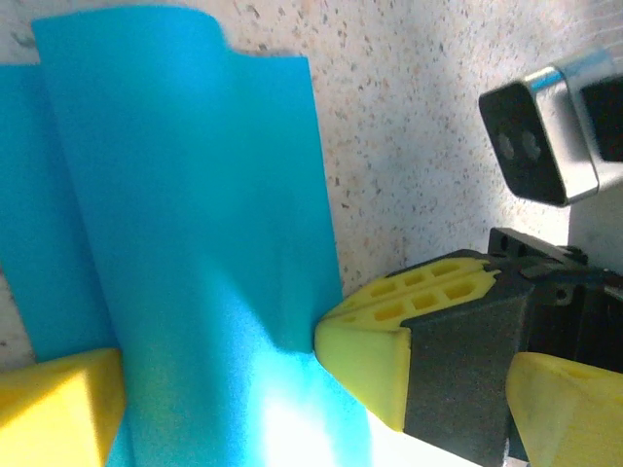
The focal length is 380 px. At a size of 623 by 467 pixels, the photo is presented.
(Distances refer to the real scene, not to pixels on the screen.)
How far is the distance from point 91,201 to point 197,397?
5.8 centimetres

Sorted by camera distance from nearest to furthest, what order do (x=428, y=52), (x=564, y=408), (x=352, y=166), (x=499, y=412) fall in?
(x=564, y=408)
(x=499, y=412)
(x=352, y=166)
(x=428, y=52)

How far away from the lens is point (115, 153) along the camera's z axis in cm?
8.6

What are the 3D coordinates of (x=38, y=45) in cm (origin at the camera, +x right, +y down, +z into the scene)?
(-6.0, -4.1, 8.2)

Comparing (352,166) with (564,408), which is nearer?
(564,408)

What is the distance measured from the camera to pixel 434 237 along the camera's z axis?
190 millimetres

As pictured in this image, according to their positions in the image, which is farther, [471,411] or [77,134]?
[471,411]

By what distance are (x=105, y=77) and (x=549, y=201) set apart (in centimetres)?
13.1

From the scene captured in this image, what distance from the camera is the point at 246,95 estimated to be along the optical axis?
11.3 centimetres

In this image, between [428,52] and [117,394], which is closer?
[117,394]

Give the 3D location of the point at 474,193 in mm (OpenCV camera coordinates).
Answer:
(93, -23, 215)

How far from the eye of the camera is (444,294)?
0.404 feet

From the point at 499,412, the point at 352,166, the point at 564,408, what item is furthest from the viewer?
the point at 352,166

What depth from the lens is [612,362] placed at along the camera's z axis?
0.107 meters

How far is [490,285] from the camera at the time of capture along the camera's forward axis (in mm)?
117

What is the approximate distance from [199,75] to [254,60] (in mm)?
29

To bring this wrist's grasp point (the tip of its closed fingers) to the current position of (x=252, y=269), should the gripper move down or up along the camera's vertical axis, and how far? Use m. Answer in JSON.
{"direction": "up", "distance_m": 0.023}

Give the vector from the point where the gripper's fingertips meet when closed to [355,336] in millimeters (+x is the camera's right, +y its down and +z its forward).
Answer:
(13, -1, 28)

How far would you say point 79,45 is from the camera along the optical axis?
0.265ft

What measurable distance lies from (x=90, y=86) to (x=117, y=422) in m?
0.078

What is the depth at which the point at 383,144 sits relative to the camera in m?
0.162

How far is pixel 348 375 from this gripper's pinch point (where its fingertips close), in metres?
0.037

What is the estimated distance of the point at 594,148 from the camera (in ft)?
0.345

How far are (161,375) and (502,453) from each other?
0.104m

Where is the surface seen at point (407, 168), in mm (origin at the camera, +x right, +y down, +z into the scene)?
(44, -29, 174)

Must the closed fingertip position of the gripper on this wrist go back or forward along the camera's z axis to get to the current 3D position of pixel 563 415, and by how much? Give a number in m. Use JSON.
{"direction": "back", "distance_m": 0.019}

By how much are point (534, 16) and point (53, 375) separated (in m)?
0.335
